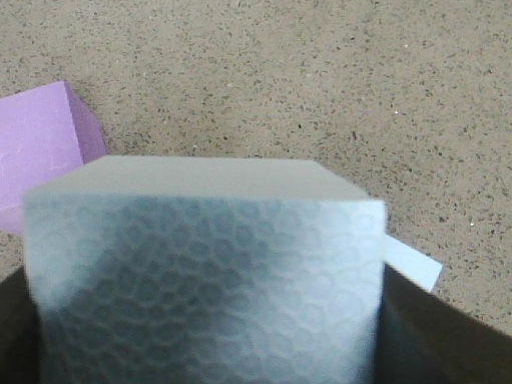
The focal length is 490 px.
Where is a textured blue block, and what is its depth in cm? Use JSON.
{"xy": [185, 299], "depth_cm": 8.2}
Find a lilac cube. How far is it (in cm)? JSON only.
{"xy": [30, 136], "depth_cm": 24.7}
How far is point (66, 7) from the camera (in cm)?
34.3
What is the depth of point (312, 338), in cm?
8.3
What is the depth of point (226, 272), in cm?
8.2
